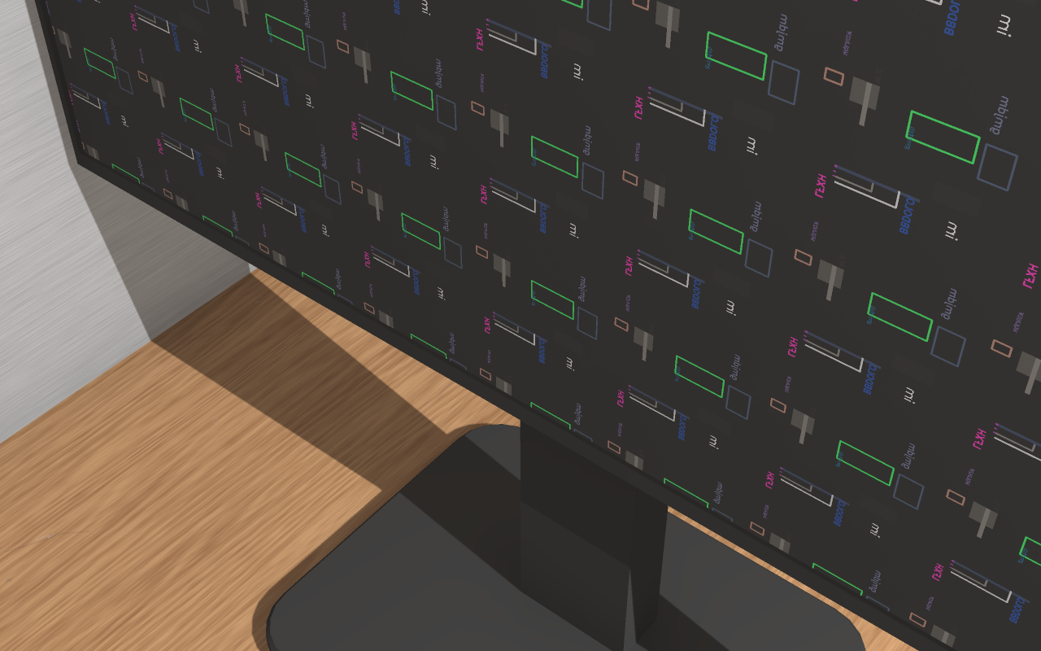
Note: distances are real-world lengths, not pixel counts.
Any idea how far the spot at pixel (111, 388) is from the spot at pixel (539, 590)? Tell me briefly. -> About 26.2cm.
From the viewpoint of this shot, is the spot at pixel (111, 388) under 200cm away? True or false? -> True
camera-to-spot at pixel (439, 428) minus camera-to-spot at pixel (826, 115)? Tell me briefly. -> The spot at pixel (439, 428) is 34.8cm farther back.
